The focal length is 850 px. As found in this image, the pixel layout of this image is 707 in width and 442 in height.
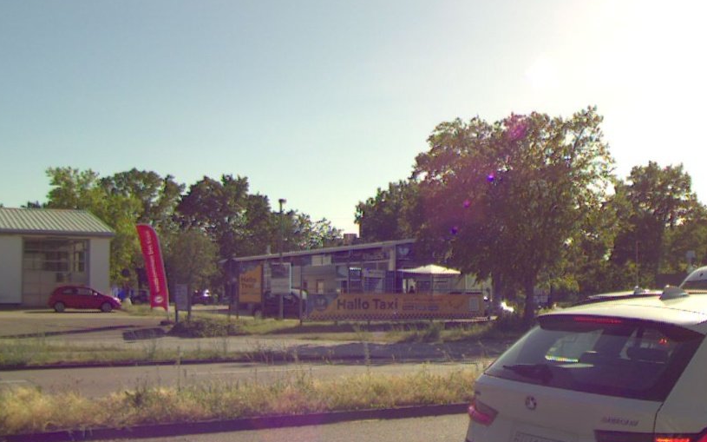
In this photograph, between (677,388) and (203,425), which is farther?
(203,425)

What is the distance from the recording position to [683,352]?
3359 mm

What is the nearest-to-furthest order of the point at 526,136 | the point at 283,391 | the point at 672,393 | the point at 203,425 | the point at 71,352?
the point at 672,393, the point at 203,425, the point at 283,391, the point at 71,352, the point at 526,136

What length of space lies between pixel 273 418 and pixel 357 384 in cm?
132

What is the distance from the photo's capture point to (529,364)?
3819mm

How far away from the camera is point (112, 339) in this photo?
24.6 metres

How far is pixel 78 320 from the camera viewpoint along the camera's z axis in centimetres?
3178

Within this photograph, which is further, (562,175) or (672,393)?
(562,175)

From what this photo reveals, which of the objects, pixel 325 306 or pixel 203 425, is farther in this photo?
pixel 325 306

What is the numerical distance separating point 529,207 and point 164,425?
24.2m

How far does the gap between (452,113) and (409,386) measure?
22329 millimetres

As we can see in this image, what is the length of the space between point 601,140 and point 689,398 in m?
30.2

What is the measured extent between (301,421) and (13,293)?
49.4m

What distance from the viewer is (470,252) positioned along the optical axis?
32.4 metres

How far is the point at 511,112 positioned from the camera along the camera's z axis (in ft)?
104

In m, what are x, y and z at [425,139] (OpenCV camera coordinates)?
(2.89, -3.05, 33.61)

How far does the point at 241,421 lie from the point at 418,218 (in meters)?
25.3

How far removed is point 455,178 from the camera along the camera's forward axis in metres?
32.3

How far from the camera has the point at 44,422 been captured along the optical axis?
8152 mm

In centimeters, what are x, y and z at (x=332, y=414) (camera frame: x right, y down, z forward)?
(-22, 202, 921)

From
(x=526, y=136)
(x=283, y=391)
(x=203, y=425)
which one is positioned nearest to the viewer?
(x=203, y=425)

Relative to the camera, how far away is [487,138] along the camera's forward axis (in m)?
34.8

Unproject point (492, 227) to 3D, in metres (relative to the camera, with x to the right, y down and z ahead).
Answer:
(4.97, 0.23, 30.09)
